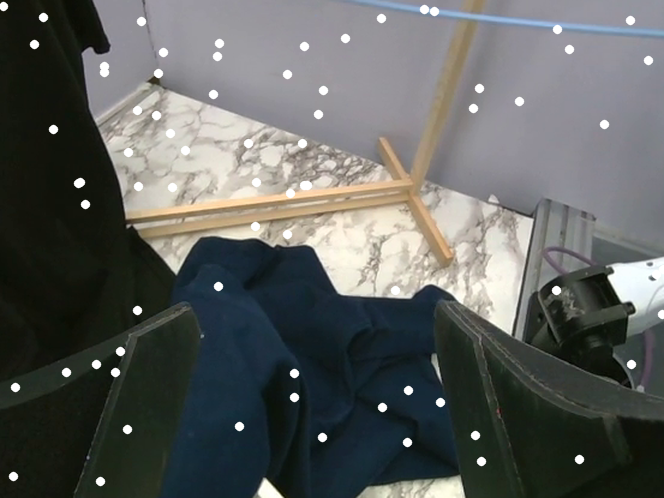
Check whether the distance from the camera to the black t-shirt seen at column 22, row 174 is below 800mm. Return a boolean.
true
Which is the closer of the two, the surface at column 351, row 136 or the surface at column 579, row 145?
the surface at column 579, row 145
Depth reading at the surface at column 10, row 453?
approx. 63mm
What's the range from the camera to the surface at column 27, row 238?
approx. 420mm
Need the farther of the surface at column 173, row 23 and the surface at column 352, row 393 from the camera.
the surface at column 173, row 23
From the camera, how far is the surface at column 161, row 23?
approx. 842mm
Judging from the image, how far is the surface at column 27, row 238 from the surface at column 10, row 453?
approx. 426mm
